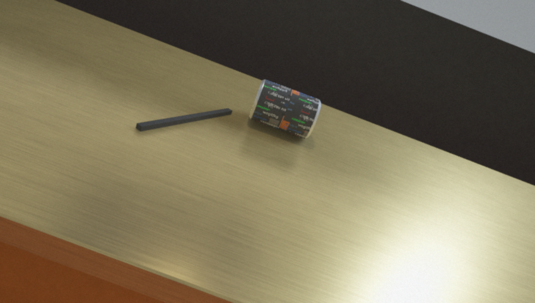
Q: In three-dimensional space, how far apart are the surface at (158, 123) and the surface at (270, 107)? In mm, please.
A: 204 mm
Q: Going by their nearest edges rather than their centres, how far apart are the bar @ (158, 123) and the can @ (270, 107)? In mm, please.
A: 30 mm
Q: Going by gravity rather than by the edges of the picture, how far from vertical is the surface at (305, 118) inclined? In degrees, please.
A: 14 degrees
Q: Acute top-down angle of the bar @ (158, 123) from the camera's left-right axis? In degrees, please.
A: 57 degrees
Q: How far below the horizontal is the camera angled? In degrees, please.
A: 23 degrees
